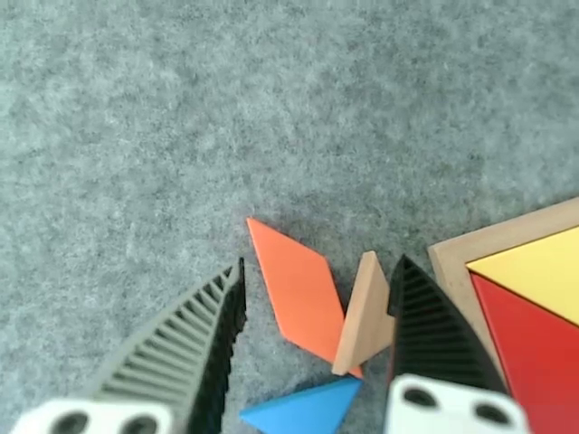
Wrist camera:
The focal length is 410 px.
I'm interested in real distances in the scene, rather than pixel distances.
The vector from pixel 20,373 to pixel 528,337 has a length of 19.8 cm.
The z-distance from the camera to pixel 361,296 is 15.4 cm.
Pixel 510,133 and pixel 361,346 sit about 11.1 cm from each other.
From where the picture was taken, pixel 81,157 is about 16.9 cm away.
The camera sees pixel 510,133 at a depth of 17.5 cm.
